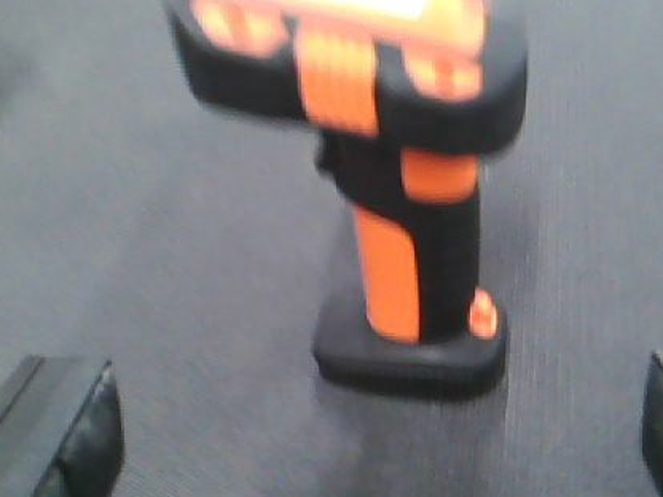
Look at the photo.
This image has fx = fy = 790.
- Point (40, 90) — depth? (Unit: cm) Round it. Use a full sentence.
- In camera coordinates, point (40, 90) has a depth of 54 centimetres.
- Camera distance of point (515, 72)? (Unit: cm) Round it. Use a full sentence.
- In this image, the depth of point (515, 72) is roughly 22 centimetres.
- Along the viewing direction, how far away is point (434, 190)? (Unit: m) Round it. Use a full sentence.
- Relative to the camera, point (434, 190) sits at a depth of 0.26 metres.
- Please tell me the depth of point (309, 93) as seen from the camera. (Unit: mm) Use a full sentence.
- Looking through the camera, point (309, 93) is about 221 millimetres away.
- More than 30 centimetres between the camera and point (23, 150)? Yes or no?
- yes
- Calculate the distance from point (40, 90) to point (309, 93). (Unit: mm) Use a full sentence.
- The estimated distance from point (309, 93) to point (40, 90) is 378 millimetres.
